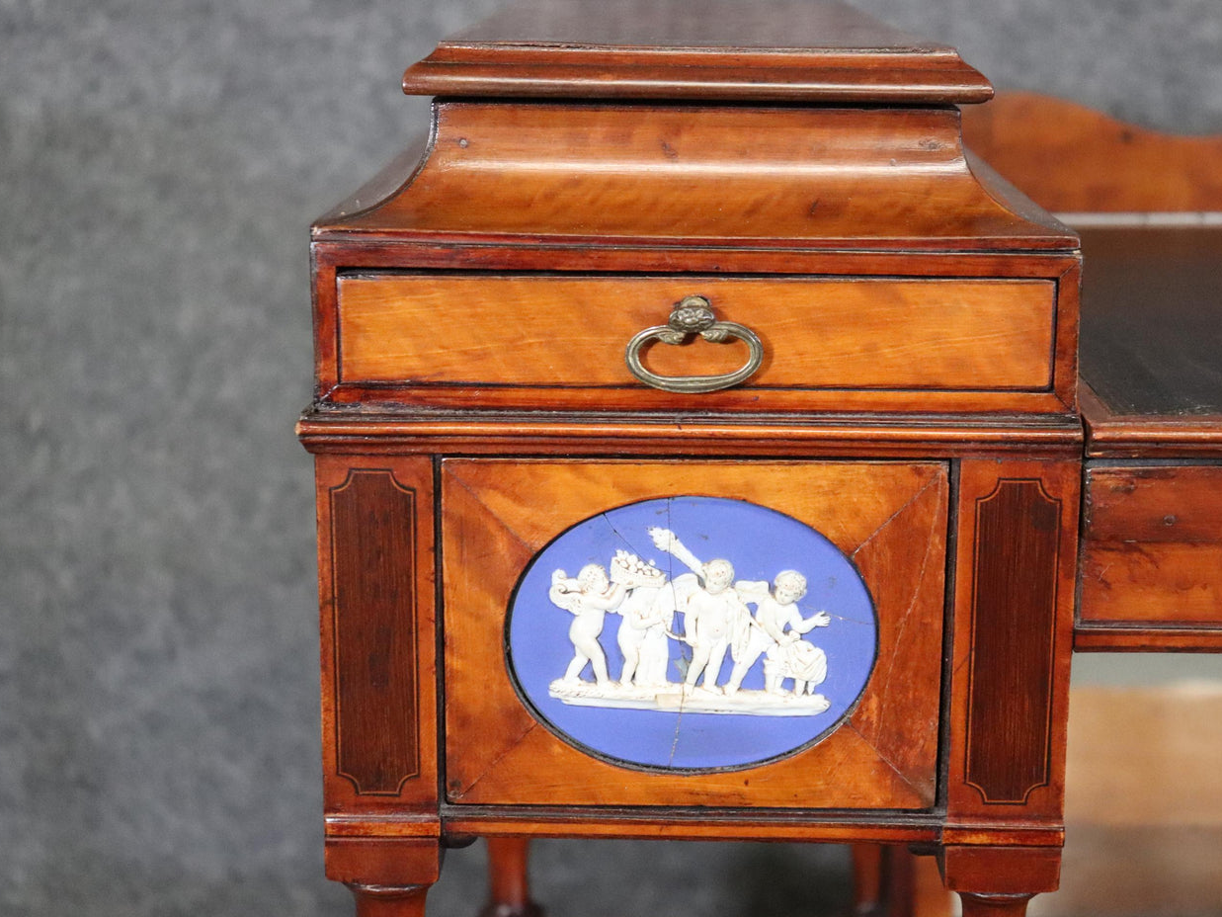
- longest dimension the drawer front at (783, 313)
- 233 millimetres
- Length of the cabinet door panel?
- 167 millimetres
